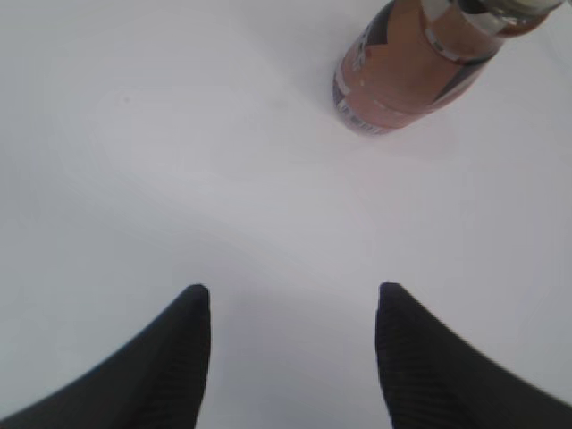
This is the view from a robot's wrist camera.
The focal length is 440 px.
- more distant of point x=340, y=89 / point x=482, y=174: Point x=482, y=174.
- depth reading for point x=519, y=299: 29.1cm.
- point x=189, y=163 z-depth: 25.9cm.
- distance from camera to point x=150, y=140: 25.6cm.
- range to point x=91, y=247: 24.9cm.
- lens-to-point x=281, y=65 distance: 27.1cm.
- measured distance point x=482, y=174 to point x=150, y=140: 21.1cm.
